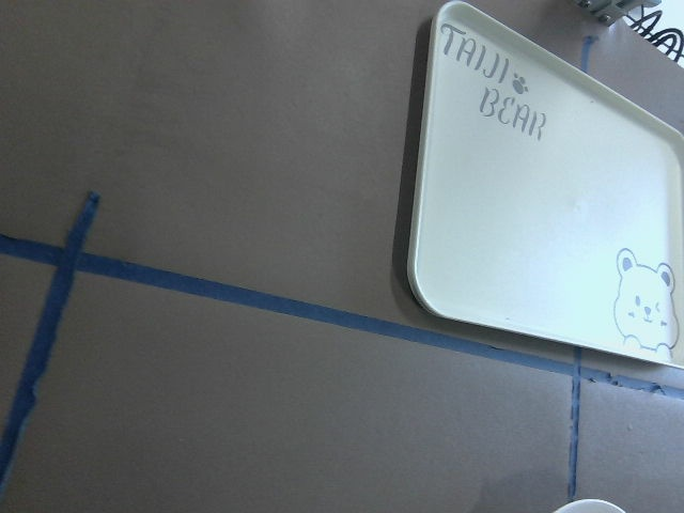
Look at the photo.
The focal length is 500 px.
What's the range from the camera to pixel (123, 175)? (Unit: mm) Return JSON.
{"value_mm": 272}
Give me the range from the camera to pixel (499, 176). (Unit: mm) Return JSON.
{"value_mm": 418}
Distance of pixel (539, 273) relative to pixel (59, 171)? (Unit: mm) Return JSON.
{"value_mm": 360}
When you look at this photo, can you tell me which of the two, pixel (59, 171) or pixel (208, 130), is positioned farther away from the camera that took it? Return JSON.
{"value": "pixel (208, 130)"}
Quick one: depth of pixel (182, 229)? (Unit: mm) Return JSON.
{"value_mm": 283}
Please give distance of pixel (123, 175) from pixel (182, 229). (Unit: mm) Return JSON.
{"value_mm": 42}
